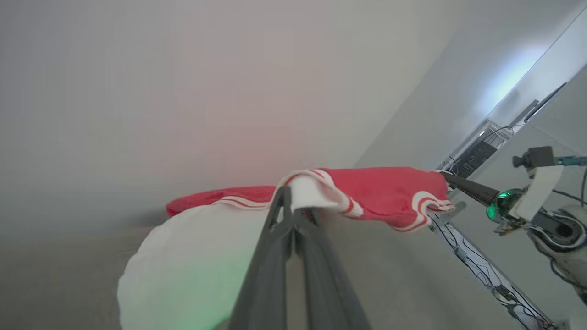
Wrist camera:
camera range to point (368, 265) - 42.7 cm
depth at point (98, 299) - 20.6 cm
distance camera to point (52, 314) - 18.1 cm
est. distance point (368, 265) to point (52, 314) - 43.8 cm
